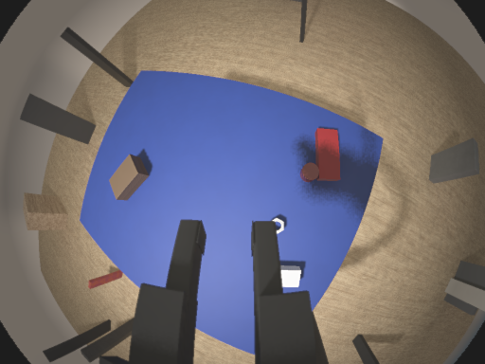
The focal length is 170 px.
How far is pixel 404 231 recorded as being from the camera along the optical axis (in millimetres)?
889

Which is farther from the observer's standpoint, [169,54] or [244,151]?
[169,54]

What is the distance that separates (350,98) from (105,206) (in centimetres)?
163.8

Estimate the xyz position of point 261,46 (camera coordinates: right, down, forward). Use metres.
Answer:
(0.187, -1.297, 1.309)

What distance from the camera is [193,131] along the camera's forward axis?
0.371m

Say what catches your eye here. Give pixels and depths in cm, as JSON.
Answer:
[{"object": "block", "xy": [290, 276], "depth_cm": 27.2}, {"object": "nut", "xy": [283, 224], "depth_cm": 29.8}, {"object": "box", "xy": [128, 177], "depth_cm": 34.4}, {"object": "cylinder", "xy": [309, 171], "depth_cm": 28.6}]

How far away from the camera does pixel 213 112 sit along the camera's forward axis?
1.208ft

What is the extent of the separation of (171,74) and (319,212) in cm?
53.3

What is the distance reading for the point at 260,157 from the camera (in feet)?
1.099

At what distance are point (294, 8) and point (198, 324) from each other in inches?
112.52

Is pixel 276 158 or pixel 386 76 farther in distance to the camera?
pixel 386 76

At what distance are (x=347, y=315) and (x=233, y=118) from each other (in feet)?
5.015

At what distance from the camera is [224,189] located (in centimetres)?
34.0

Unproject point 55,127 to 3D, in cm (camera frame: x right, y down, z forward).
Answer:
(-213.2, -62.1, 106.7)

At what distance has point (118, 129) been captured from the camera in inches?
16.93

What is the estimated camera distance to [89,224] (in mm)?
415

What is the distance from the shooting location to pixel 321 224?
11.70 inches

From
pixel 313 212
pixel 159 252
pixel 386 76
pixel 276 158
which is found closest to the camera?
pixel 313 212
